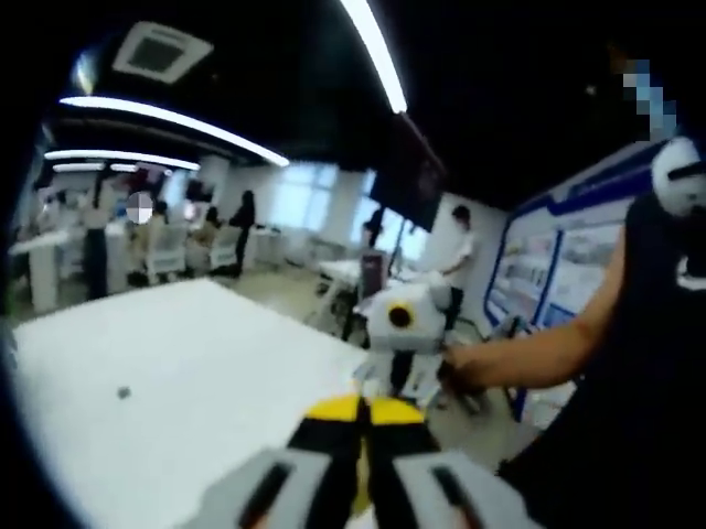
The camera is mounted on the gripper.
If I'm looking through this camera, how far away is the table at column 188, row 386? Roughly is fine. Its depth is about 0.4m.
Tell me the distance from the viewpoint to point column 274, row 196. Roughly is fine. 4.7m from the camera.
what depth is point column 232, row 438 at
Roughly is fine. The depth is 0.3m.
